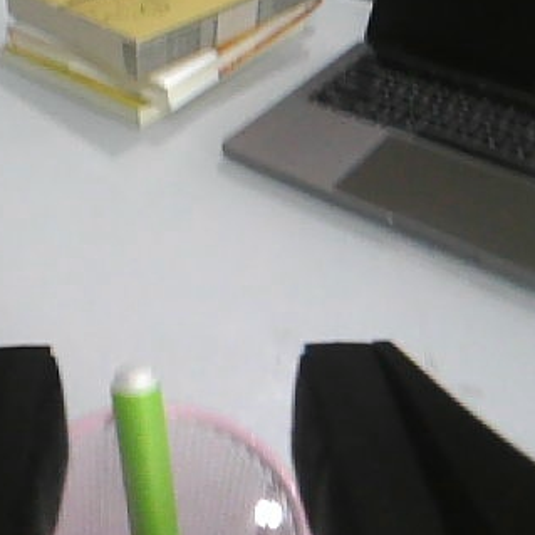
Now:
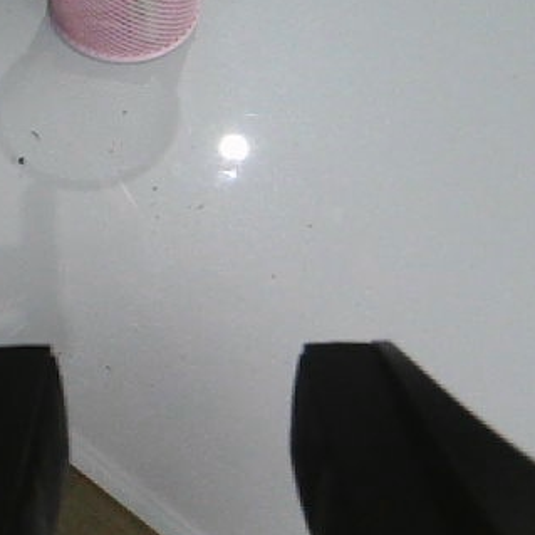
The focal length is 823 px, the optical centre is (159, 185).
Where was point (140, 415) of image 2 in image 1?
out of view
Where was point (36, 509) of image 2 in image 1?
on the gripper
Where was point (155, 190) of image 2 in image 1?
out of view
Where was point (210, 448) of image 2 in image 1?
out of view
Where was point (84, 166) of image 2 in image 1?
out of view
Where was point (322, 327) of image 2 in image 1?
out of view
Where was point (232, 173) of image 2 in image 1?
out of view
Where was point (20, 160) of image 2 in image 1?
out of view
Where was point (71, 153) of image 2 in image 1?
out of view
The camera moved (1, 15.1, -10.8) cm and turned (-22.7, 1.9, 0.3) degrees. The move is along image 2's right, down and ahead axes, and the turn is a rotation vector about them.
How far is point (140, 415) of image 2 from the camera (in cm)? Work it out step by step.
Same point in image 1: out of view, so can't triangulate
Estimated depth ≈ 33.8 cm
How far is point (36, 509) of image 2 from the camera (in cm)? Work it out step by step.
Same point in image 1: it moves with the camera, so can't triangulate
Estimated depth ≈ 9.2 cm
